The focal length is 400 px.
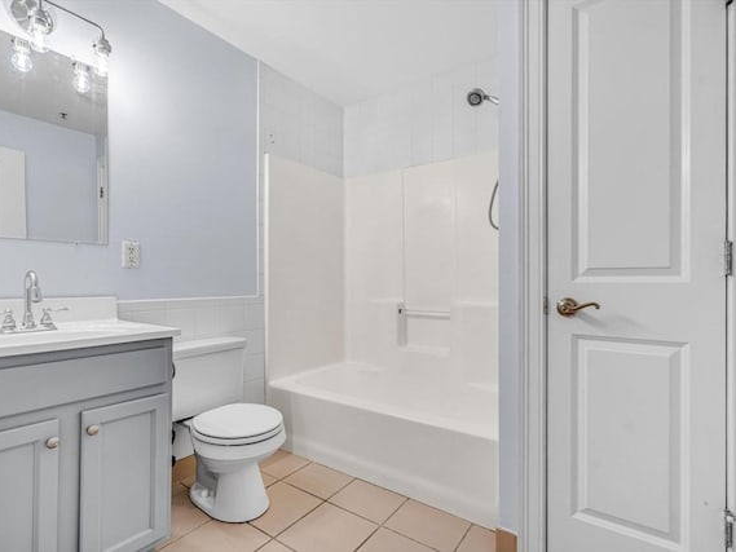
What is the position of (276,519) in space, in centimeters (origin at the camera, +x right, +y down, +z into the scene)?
(-39, 103, 172)

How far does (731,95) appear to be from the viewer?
106 centimetres

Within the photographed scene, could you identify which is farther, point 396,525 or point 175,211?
point 175,211

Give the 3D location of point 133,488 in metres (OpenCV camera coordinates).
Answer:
(-0.77, 0.70, 1.34)

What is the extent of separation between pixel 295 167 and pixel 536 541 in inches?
90.0

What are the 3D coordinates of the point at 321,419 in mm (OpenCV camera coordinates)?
(-255, 787, 2213)

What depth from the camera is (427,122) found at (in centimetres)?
272

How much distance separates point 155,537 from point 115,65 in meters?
1.92

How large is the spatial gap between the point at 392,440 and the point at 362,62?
2176mm

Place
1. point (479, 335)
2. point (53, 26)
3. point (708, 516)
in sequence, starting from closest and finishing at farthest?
point (708, 516) < point (53, 26) < point (479, 335)

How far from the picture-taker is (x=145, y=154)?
1.89 meters

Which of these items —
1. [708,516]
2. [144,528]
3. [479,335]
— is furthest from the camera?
[479,335]

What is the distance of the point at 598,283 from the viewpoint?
1.23 metres

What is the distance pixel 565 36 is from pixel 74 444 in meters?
1.96

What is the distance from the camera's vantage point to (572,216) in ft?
4.16

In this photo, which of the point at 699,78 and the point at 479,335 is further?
the point at 479,335

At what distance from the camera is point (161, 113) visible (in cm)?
195

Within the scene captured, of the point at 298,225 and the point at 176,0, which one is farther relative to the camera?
the point at 298,225

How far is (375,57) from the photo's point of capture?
2426mm

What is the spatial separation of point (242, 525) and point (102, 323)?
3.32 feet

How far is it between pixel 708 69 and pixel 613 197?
387 millimetres

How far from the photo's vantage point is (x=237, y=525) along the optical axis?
1673 millimetres

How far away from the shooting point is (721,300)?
107cm
